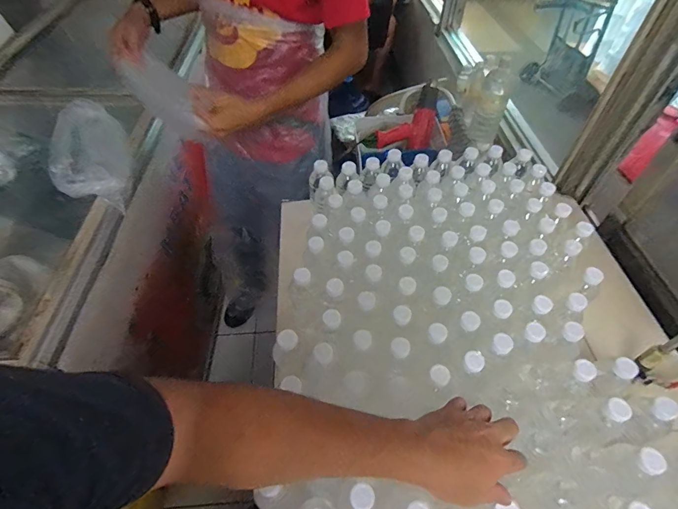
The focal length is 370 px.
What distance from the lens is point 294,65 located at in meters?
0.82

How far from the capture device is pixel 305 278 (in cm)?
60.6

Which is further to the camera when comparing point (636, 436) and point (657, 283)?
point (657, 283)

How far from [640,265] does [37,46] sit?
1.88m

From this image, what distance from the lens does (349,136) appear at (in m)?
1.74

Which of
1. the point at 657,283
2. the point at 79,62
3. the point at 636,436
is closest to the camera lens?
the point at 636,436

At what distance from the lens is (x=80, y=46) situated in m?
1.33

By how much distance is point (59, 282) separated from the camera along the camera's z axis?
661 mm

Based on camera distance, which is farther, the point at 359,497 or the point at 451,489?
the point at 359,497

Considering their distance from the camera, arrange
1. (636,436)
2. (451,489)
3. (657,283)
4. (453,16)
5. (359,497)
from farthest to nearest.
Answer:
(453,16) → (657,283) → (636,436) → (359,497) → (451,489)

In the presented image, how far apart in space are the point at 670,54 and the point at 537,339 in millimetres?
623

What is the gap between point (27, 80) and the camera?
1.24 m

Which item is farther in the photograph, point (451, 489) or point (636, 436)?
point (636, 436)

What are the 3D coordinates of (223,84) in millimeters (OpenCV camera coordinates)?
(-260, -384, 840)

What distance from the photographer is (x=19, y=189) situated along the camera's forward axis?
0.83 meters

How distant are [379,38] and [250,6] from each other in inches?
65.88

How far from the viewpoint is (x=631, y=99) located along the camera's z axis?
774 mm

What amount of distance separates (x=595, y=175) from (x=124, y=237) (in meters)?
1.12

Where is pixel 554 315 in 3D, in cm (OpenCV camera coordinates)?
(35.1, 9.9, 60.5)

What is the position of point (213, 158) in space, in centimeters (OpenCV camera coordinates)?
(-36.1, -27.7, 106.9)

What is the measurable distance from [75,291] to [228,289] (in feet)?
2.64

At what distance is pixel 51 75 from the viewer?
1.30 metres

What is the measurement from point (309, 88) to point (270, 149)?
0.22 metres
